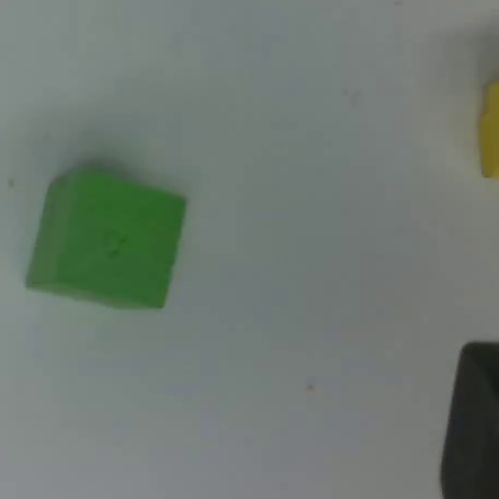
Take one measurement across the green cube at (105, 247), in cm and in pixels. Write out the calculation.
True size ≈ 3.8 cm
Edge pixels: (92, 301), (125, 172)
Size in pixels = √((125 - 92)² + (301 - 172)²) = 133 px
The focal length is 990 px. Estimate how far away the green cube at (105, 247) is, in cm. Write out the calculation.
Depth = focal length · true size / size in pixels = 990 · 3.8 / 133 = 28.3 cm
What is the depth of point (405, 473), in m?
0.347
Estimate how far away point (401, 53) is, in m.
0.375
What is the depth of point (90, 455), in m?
0.310
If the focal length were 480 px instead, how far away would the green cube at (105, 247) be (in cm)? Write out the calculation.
Depth = focal length · true size / size in pixels = 480 · 3.8 / 133 = 13.7 cm
